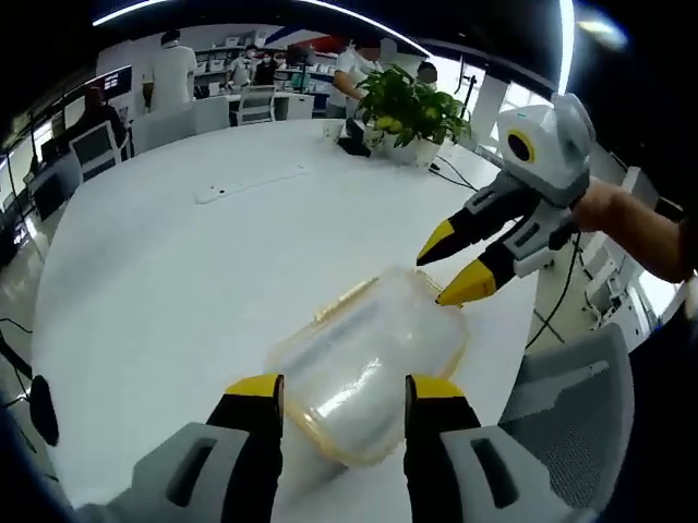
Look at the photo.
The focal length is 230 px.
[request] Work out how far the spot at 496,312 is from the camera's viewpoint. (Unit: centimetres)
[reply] 31.0
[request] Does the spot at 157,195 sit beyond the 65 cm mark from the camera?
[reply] no
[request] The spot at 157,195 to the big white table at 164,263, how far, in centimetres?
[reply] 24.0
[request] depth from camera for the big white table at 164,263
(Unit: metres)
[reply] 0.255
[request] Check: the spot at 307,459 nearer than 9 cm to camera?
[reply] no
